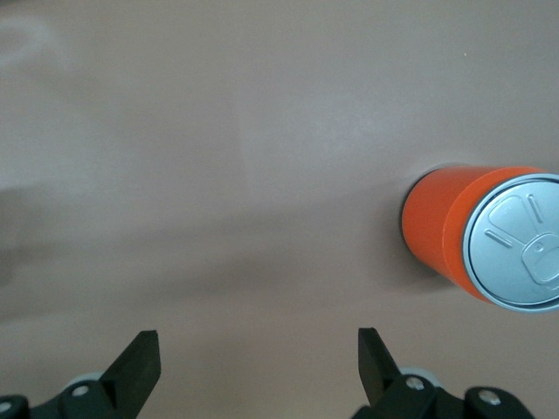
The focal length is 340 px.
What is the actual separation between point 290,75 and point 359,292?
399mm

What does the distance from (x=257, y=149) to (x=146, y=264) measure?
0.959ft

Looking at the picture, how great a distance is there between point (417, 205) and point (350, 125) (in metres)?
0.174

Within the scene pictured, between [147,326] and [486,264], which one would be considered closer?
[486,264]

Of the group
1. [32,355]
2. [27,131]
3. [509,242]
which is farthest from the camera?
[32,355]

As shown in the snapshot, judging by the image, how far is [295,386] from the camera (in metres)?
0.640

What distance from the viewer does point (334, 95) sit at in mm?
568

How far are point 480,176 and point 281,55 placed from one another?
0.361 m

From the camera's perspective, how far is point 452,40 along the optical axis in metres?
0.549

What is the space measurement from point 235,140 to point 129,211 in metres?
0.232

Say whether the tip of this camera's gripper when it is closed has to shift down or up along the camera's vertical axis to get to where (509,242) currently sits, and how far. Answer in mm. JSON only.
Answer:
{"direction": "up", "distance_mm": 24}

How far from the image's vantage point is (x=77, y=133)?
23.35 inches

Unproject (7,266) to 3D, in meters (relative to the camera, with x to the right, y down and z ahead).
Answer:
(-0.516, 0.105, 0.630)

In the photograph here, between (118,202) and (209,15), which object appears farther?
(118,202)

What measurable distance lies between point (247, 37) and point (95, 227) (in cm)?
43.0

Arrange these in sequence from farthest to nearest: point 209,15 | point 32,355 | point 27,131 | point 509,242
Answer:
point 32,355 → point 27,131 → point 209,15 → point 509,242

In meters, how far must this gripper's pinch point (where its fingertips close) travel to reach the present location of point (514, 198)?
0.355

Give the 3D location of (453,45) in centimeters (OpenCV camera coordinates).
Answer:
(28.3, -27.2, 55.0)

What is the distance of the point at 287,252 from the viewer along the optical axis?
1.990ft

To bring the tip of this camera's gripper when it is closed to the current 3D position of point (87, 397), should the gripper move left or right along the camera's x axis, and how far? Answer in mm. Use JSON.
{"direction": "left", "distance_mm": 48}

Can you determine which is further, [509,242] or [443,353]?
[443,353]

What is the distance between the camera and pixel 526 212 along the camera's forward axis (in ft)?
1.245

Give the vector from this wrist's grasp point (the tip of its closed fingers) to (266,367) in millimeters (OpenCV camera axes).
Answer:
(-17, 238, 473)

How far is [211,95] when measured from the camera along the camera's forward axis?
1.889ft

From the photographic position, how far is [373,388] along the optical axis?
5.06 inches

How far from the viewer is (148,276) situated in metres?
0.622

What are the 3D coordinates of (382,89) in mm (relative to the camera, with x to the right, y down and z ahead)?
(168, -204, 564)
